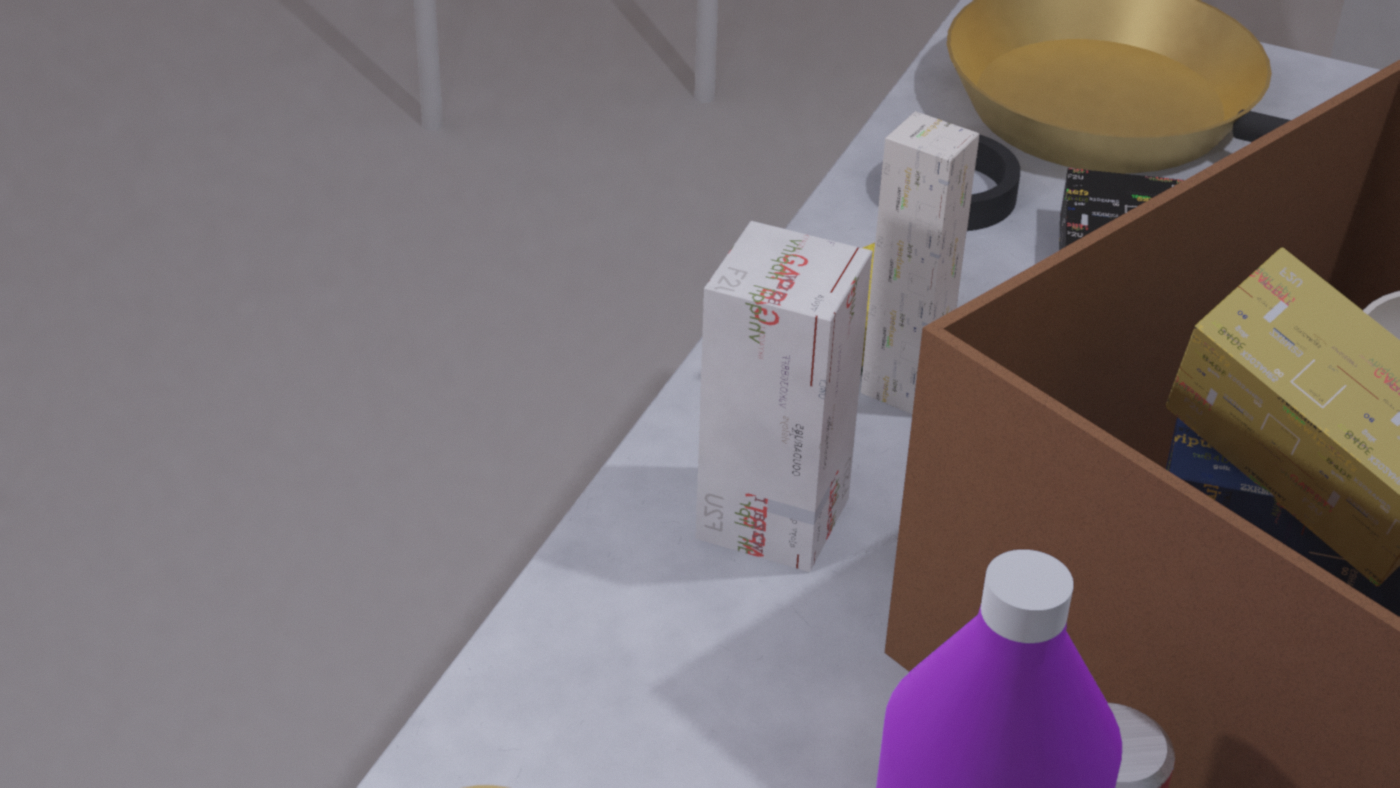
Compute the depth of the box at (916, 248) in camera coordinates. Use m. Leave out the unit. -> 1.21
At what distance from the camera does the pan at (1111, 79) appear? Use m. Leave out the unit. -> 1.60
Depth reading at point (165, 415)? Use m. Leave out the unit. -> 2.33
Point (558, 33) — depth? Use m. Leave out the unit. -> 3.02
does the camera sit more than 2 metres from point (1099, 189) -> no
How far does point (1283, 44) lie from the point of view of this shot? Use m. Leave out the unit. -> 3.06
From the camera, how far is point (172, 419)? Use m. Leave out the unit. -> 2.32
